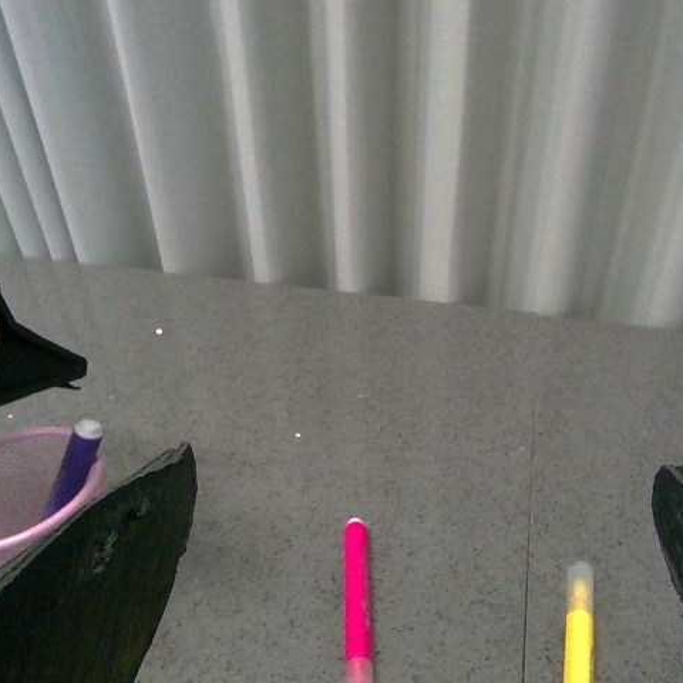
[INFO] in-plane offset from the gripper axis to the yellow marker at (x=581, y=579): 11.6 cm to the right, 22.9 cm down.
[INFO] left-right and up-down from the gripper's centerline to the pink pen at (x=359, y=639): 2.0 cm to the left, 22.9 cm down.
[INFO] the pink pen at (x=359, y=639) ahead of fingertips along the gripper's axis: 11.5 cm.
